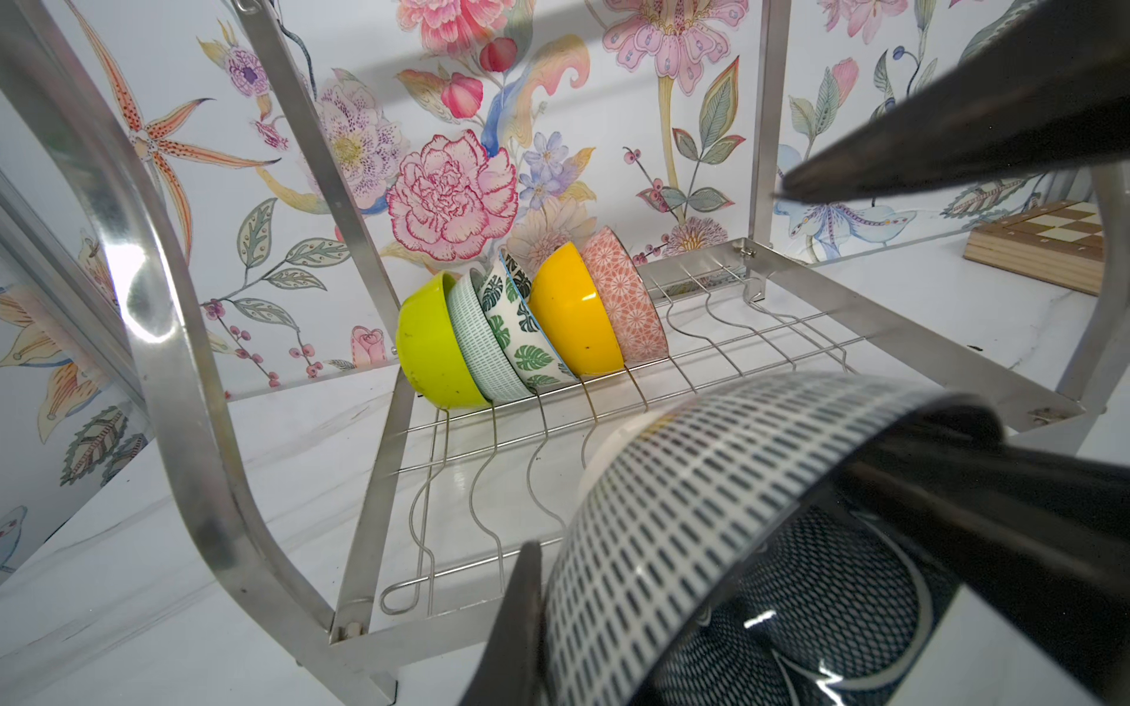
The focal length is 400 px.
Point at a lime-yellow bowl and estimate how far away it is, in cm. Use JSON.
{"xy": [433, 363], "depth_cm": 28.7}
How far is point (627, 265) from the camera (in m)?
0.285
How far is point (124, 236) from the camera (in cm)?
13.5
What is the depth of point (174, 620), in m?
0.273
